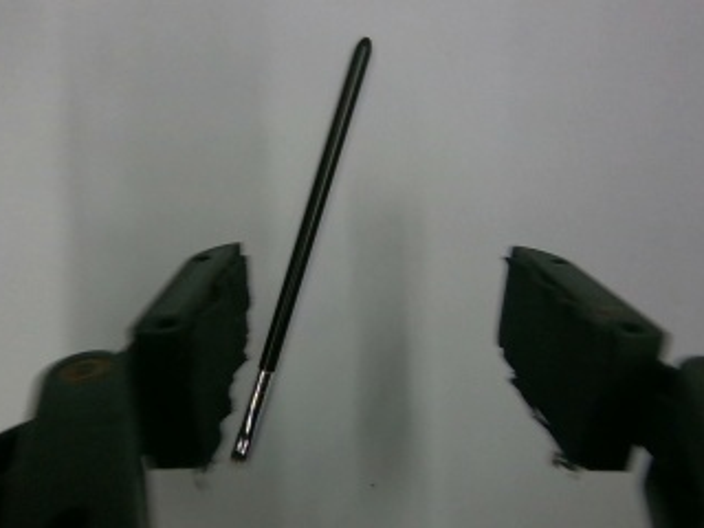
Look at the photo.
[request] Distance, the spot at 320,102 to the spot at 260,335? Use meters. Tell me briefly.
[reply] About 0.083m, straight-line.
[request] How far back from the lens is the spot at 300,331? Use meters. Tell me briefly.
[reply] Depth: 0.165m.
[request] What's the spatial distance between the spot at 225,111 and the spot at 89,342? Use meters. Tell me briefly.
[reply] Roughly 0.096m in a straight line.
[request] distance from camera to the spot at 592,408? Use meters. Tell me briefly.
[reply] Maybe 0.074m.
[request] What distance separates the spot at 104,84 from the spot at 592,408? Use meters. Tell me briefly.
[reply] approx 0.176m
